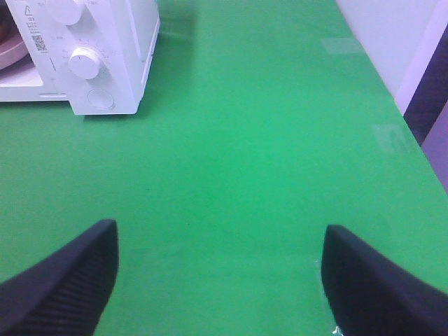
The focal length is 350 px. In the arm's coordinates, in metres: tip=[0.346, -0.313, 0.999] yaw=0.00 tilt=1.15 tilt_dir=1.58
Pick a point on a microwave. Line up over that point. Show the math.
Microwave: at (82, 52)
Where the gripper would land: below the image
Gap right in the image ≈ -0.166 m
Gap up in the image ≈ 0.331 m
Image right, in the arm's axes = (cos(yaw), sin(yaw)) = (cos(0.00), sin(0.00)) = (1.000, 0.000)
Image up, in the arm's axes = (-sin(yaw), cos(yaw)) = (0.000, 1.000)
Move = gap right × image right + gap up × image up = -0.166 × (1.000, 0.000) + 0.331 × (0.000, 1.000) = (-0.166, 0.331) m
New position = tip + move = (0.346, -0.313) + (-0.166, 0.331) = (0.180, 0.018) m
Distance to move = √((-0.166)² + 0.331²) = 0.370 m
Already lined up (within 0.02 m)? 0.370 ≥ 0.02, so no
